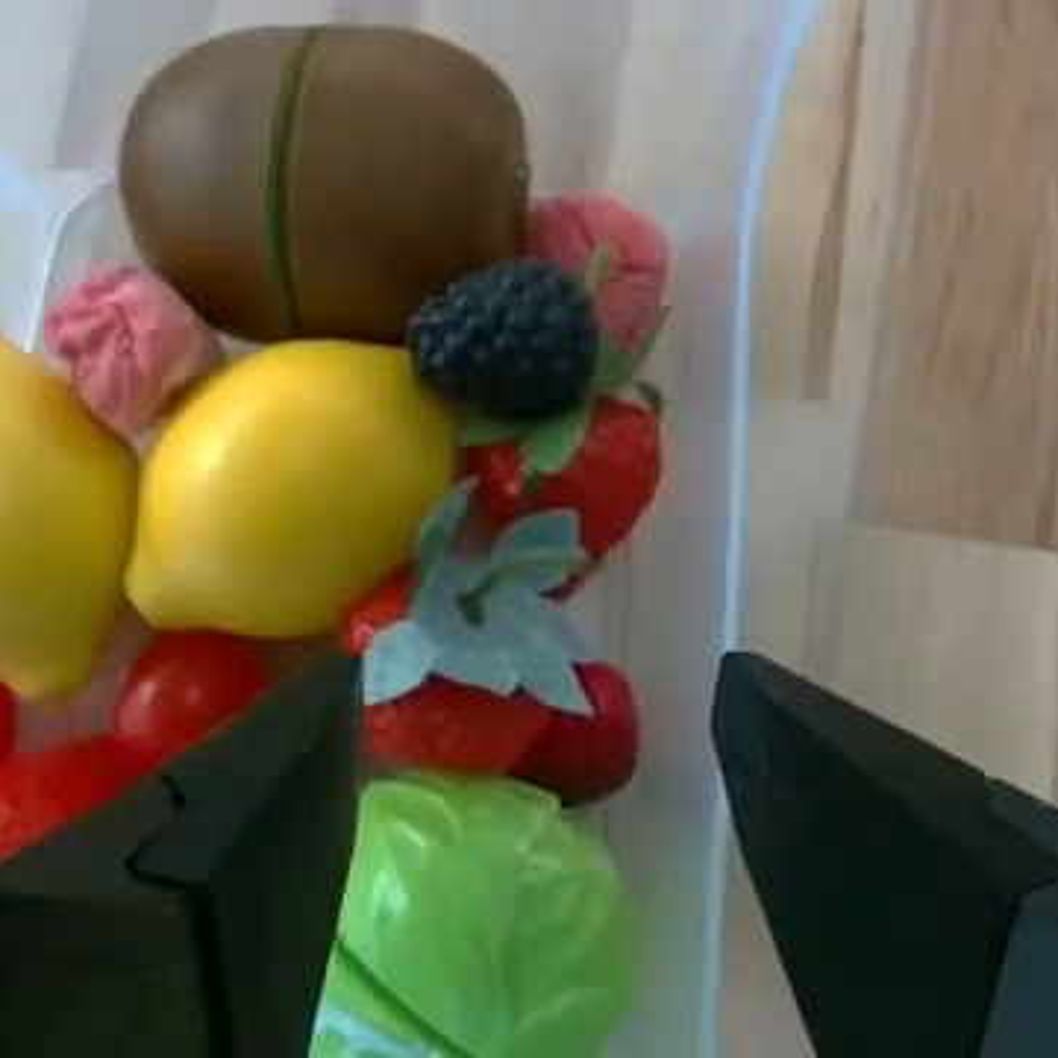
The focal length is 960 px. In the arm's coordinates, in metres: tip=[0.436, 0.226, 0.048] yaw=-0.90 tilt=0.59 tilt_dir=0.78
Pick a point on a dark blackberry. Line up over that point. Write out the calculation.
Dark blackberry: pixel (504, 333)
Where the gripper would land: (561, 716)
Offset right in the picture ≈ -0.007 m
Offset up in the picture ≈ 0.053 m
Picture right, in the arm's axes = (cos(yaw), sin(yaw)) = (cos(-0.90), sin(-0.90)) = (0.622, -0.783)
Picture up, in the arm's axes = (-sin(yaw), cos(yaw)) = (0.783, 0.622)
Move = offset right * picture right + offset up * picture up = -0.007 * (0.622, -0.783) + 0.053 * (0.783, 0.622) = (0.037, 0.038) m
Target = tip + move = (0.436, 0.226) + (0.037, 0.038) = (0.473, 0.264) m
Distance to move = sqrt(0.037^2 + 0.038^2) = 0.053 m
Lined up to begin with (within 0.02 m)? 0.053 >= 0.02, so no
